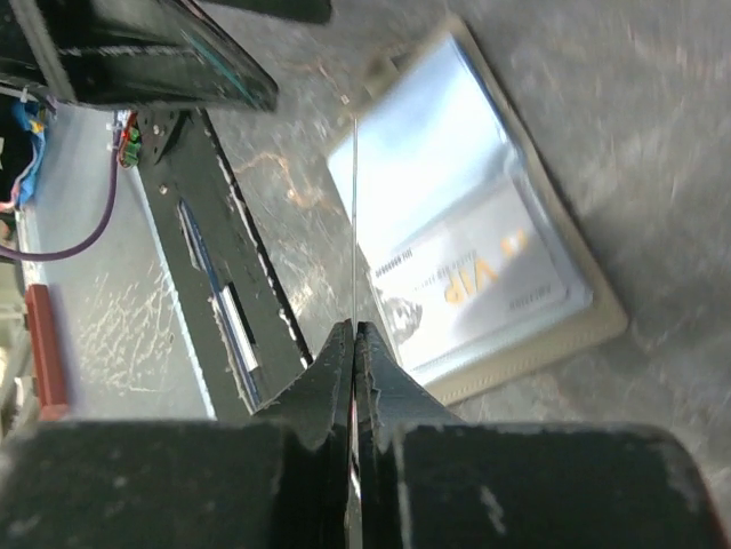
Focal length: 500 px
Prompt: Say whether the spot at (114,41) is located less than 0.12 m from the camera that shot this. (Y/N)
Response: N.

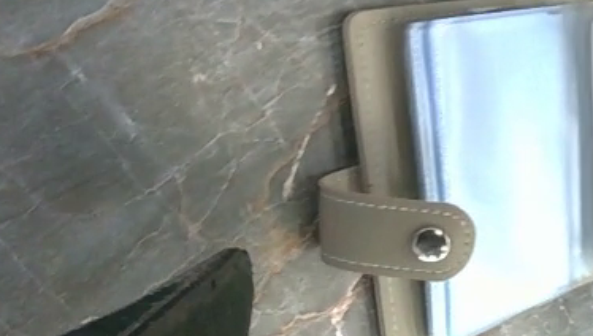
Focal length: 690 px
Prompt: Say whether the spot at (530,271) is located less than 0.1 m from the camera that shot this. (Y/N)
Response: N.

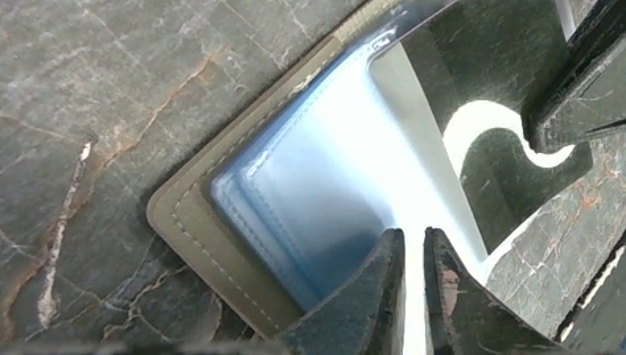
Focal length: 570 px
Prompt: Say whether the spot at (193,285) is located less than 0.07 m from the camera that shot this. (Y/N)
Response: N.

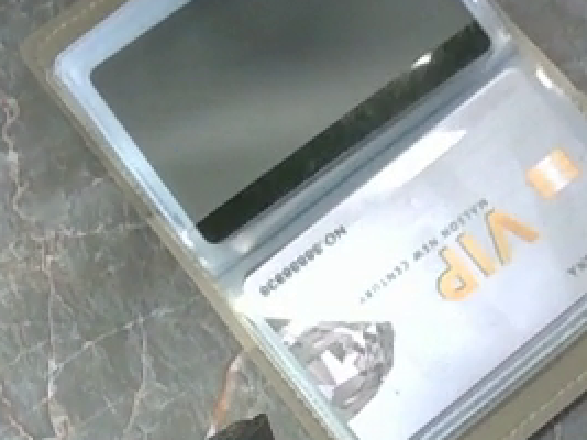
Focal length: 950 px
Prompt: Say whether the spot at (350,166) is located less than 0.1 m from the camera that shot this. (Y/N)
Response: N.

